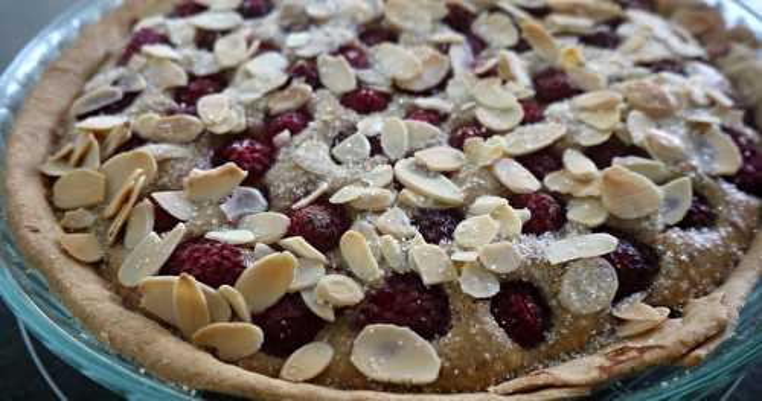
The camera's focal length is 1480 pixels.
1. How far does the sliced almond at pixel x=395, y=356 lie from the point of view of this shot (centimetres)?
Approximately 31.5cm
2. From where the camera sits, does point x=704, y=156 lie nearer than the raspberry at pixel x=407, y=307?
No
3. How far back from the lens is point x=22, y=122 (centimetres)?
Approximately 38.3cm
